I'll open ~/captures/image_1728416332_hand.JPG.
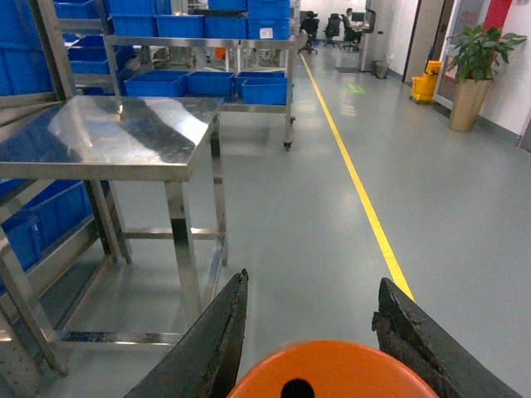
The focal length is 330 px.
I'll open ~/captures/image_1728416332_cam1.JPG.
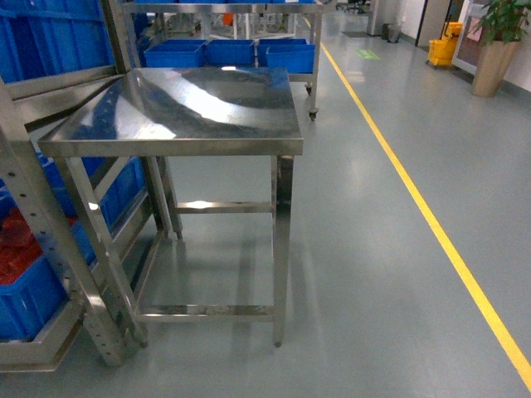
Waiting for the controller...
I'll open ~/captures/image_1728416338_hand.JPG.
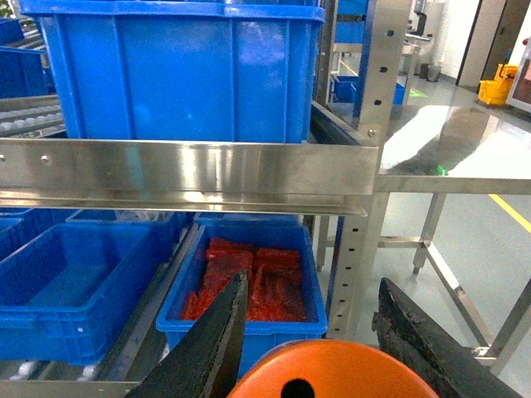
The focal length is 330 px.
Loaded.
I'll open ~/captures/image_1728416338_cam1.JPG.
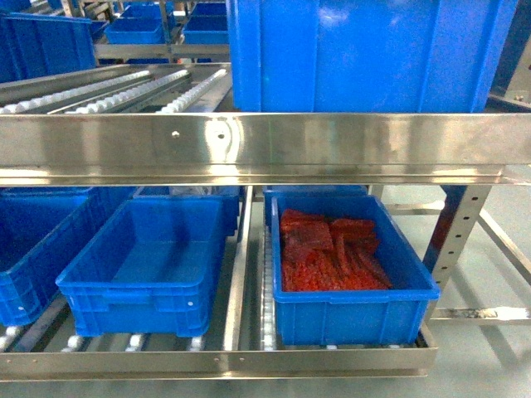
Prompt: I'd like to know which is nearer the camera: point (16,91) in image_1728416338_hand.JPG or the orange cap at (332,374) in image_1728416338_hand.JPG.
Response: The orange cap at (332,374) in image_1728416338_hand.JPG sits closer.

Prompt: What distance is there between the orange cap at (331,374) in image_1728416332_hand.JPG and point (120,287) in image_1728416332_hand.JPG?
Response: Approximately 62.8 inches.

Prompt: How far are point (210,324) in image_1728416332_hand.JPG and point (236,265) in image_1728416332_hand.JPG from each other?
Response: Close to 62.0 inches.

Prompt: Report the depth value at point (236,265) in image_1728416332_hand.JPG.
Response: It's roughly 63.8 inches from the lens.

